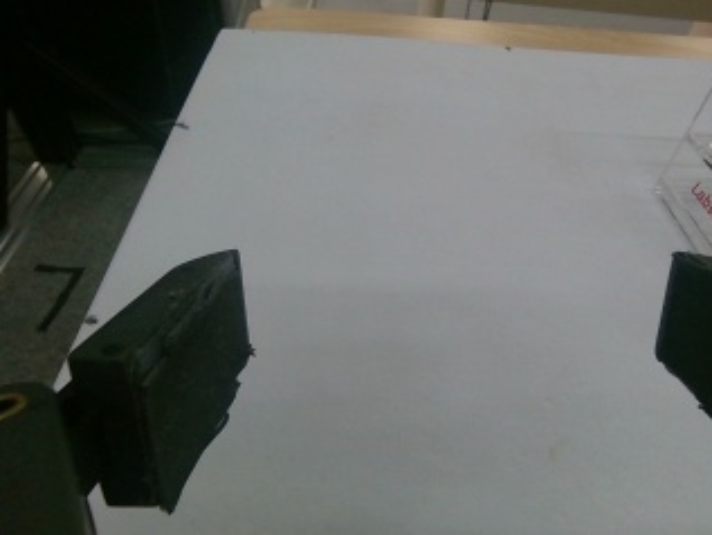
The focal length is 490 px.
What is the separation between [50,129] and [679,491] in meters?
1.404

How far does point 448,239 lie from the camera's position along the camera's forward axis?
0.209 m

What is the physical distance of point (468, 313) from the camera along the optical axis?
0.182 meters

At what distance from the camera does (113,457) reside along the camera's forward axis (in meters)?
0.068

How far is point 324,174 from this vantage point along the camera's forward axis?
237mm

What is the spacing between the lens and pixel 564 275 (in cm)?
19.6

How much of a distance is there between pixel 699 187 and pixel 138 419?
248mm

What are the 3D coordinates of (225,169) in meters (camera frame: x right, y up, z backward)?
(-0.061, 0.046, -0.238)

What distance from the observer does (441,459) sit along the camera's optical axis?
144 mm

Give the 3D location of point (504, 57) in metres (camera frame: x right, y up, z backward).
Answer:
(0.105, 0.149, -0.336)

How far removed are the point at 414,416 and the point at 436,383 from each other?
15 mm

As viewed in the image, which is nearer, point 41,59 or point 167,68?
point 41,59

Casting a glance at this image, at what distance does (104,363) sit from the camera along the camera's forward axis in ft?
0.210

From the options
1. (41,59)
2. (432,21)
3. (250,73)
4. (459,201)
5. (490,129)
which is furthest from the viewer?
(41,59)

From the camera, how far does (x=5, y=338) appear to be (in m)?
0.957

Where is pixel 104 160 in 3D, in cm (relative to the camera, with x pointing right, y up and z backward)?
(-65.1, 27.9, -133.4)

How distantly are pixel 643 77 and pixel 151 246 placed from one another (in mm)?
333

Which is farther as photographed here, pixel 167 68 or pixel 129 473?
pixel 167 68

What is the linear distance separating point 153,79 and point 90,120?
0.217m

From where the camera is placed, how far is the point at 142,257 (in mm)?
198

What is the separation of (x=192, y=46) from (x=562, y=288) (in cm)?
129.5

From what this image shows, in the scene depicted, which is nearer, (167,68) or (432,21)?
(432,21)

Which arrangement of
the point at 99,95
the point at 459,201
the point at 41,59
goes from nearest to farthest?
the point at 459,201, the point at 41,59, the point at 99,95
